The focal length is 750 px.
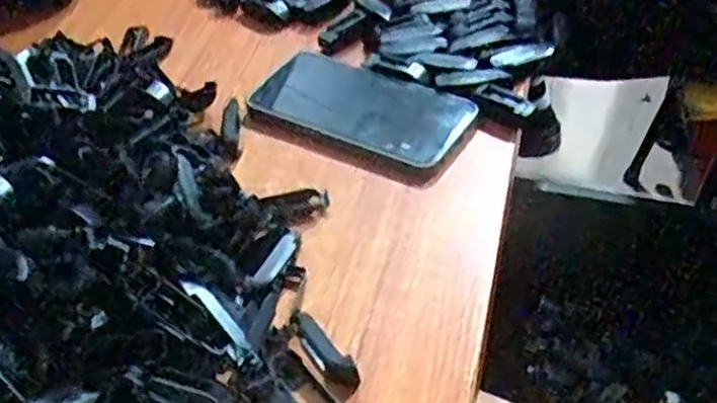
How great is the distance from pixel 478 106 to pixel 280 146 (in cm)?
14.4

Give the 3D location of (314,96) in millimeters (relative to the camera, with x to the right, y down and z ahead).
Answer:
(-33, -79, 566)

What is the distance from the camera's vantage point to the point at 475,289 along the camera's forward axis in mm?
429

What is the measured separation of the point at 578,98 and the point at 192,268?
1021mm

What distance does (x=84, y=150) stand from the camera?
1.600 feet

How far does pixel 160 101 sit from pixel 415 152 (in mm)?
192

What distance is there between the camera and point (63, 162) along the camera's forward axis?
0.48 meters

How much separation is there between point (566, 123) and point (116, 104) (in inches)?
37.82

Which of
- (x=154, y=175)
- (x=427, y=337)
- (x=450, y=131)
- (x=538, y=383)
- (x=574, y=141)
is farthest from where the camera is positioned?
(x=574, y=141)

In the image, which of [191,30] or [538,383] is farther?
[538,383]

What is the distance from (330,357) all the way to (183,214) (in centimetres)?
12.4

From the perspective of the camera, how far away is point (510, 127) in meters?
0.53

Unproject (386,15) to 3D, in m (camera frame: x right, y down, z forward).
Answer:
(0.023, -0.154, 0.623)

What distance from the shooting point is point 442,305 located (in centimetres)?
42.6

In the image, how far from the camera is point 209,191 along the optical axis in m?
0.46

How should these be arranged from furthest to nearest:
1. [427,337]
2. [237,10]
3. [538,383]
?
1. [538,383]
2. [237,10]
3. [427,337]

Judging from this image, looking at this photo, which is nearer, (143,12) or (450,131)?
(450,131)

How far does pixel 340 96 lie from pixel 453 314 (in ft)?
0.69

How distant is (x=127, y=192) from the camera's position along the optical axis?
0.45 m

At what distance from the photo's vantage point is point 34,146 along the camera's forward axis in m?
0.48

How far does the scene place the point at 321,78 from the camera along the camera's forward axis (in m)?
0.58

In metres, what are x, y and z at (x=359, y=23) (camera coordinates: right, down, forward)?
(0.000, -0.147, 0.623)
